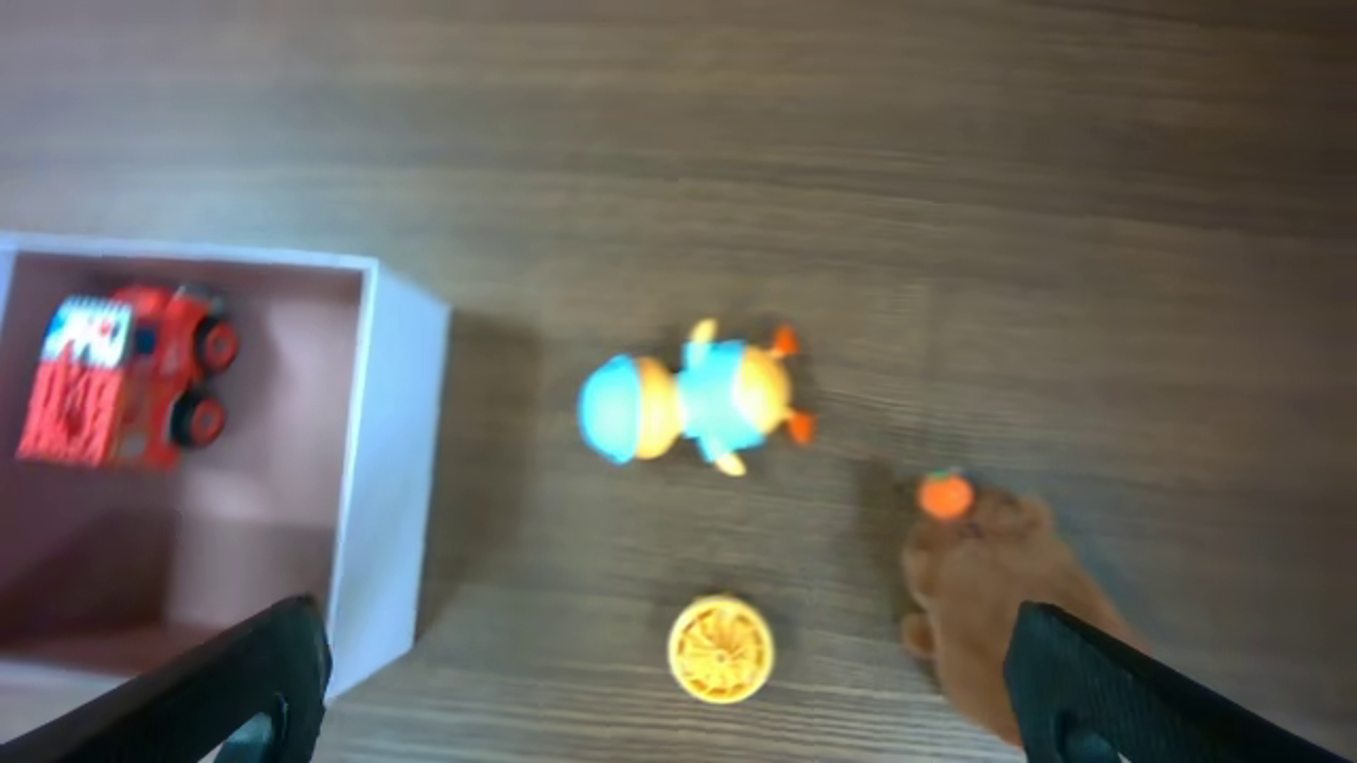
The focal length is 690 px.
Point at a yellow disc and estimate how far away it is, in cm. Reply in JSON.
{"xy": [719, 645], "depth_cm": 34.1}
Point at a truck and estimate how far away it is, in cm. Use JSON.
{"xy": [126, 378], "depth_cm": 33.2}
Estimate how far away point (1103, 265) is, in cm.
37.6
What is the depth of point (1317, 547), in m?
0.354
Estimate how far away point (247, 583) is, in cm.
38.0
